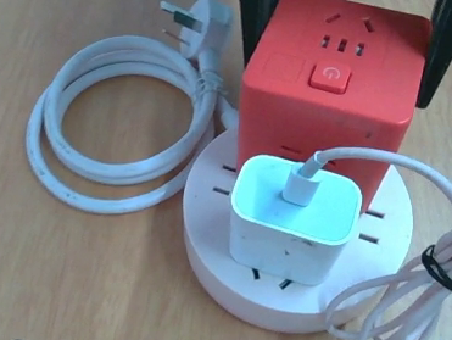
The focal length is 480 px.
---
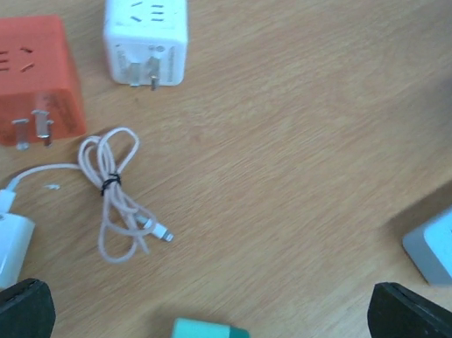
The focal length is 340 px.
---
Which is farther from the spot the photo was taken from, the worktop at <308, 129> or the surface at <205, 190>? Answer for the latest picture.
the worktop at <308, 129>
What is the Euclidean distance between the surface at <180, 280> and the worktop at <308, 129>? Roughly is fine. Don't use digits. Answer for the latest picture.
sixteen centimetres
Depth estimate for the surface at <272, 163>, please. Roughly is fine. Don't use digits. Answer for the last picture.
twenty-seven centimetres
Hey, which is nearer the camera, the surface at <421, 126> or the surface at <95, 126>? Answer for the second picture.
the surface at <95, 126>
